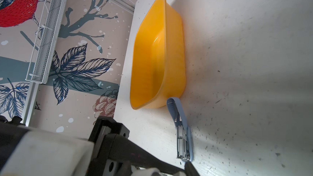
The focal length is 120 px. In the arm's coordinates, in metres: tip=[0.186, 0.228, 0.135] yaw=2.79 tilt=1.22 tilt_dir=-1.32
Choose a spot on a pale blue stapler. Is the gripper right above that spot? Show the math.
Pale blue stapler: pixel (182, 129)
Where the gripper would land: (156, 167)
Error right in the picture ~ -0.073 m (as if seen from straight overhead; perspective puts the point's pixel right of the landing spot)
Error up in the picture ~ 0.047 m
Picture right, in the arm's axes = (cos(yaw), sin(yaw)) = (cos(2.79), sin(2.79)) = (-0.939, 0.344)
Picture up, in the arm's axes = (-sin(yaw), cos(yaw)) = (-0.344, -0.939)
Move = error right * picture right + error up * picture up = -0.073 * (-0.939, 0.344) + 0.047 * (-0.344, -0.939) = (0.052, -0.069) m
Goal = tip + move = (0.186, 0.228) + (0.052, -0.069) = (0.238, 0.159) m
Length of the move = sqrt(0.052**2 + (-0.069)**2) = 0.086 m
Lined up (within 0.02 m)? 0.086 >= 0.02, so no
